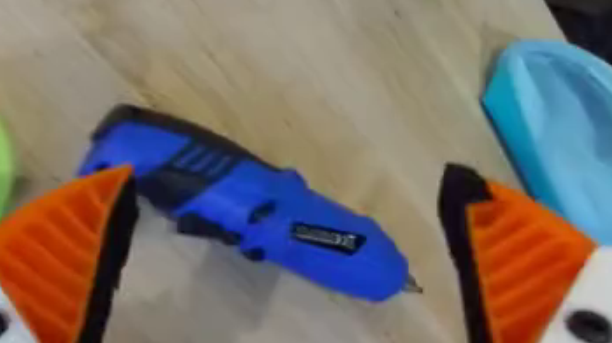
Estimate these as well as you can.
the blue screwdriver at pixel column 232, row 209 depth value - 322 mm
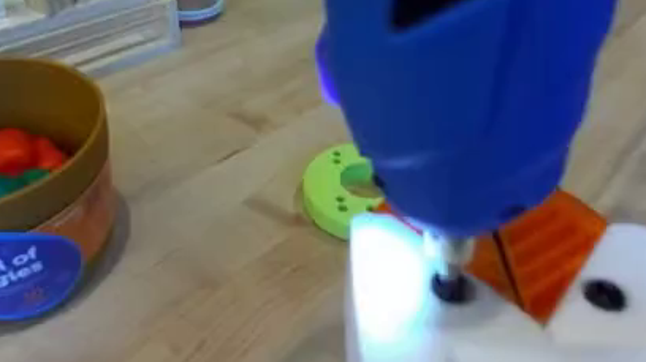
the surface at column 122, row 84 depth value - 508 mm
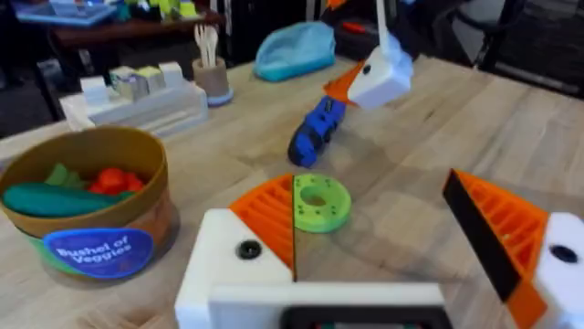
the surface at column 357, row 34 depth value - 827 mm
